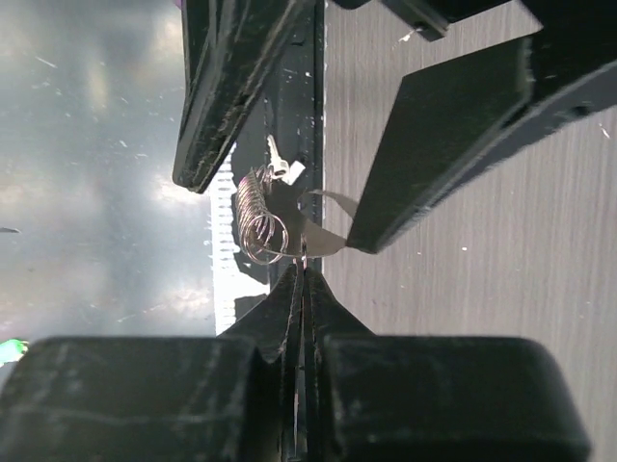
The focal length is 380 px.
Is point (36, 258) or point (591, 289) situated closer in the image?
point (36, 258)

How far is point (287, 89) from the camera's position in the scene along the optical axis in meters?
0.454

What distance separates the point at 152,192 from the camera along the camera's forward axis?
0.458 meters

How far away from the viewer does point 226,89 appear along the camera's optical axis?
0.091m

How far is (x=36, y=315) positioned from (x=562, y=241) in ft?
2.285

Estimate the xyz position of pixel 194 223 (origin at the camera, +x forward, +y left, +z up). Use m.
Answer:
(0.467, 0.143, 0.009)

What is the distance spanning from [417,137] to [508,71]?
0.035 meters

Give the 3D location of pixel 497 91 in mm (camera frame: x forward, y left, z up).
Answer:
(112, -56, 42)

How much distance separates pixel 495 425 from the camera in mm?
30

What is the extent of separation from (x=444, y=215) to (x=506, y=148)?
39.5cm

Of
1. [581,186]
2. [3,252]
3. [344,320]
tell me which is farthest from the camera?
[581,186]

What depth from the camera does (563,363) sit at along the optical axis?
0.539 m

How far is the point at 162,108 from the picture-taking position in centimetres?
44.4

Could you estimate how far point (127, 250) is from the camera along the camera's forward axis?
0.465m

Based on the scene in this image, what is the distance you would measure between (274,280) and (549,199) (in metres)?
0.382

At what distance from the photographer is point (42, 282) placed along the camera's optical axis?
18.21 inches

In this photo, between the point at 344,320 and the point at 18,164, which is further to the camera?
the point at 18,164
